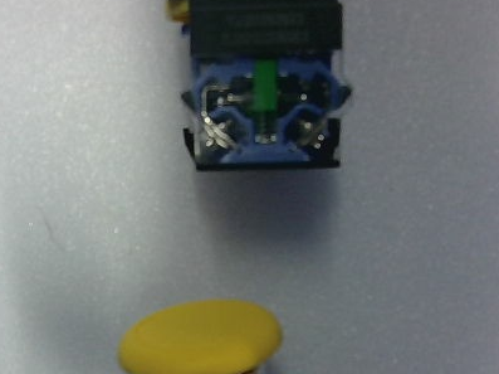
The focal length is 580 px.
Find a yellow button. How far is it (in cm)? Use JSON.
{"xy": [206, 340], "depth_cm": 14.7}
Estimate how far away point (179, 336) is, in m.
0.150
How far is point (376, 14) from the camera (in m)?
0.159
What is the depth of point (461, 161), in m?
0.166
